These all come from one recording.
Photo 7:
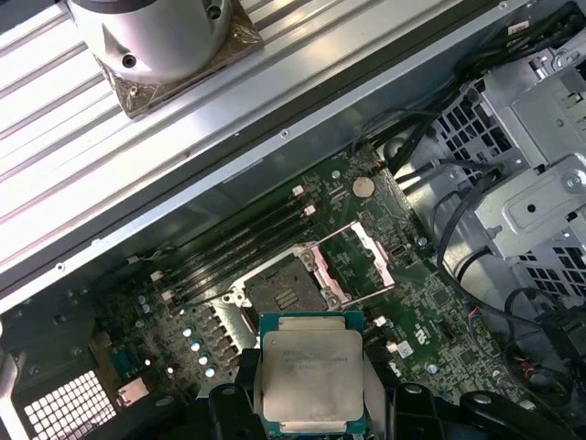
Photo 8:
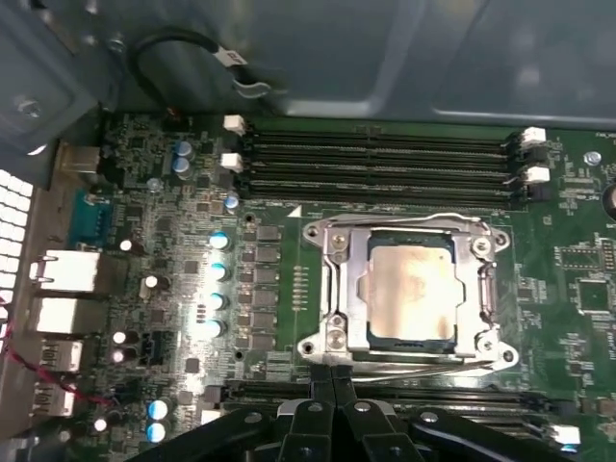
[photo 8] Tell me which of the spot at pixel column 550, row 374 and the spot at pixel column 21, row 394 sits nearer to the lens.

The spot at pixel column 21, row 394.

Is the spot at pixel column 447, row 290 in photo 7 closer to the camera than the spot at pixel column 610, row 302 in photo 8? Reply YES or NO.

NO.

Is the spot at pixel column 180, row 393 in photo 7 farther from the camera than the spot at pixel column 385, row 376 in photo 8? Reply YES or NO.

YES.

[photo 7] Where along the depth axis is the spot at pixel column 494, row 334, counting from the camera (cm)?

33.7 cm.

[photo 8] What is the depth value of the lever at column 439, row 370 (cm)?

17.4 cm.

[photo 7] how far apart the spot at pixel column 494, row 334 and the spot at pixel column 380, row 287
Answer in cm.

11.9 cm.

